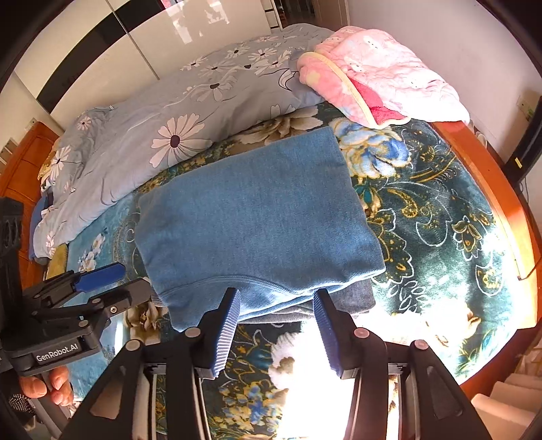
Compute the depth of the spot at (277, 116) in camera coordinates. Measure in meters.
0.452
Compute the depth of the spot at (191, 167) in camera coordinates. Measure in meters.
0.474
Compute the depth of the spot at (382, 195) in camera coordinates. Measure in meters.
0.315
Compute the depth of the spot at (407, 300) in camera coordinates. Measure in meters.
0.246
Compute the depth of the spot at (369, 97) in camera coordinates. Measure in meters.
0.342
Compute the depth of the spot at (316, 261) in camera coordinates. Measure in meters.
0.163
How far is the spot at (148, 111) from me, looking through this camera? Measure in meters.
0.640
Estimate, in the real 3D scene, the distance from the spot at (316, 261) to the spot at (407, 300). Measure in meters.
0.192
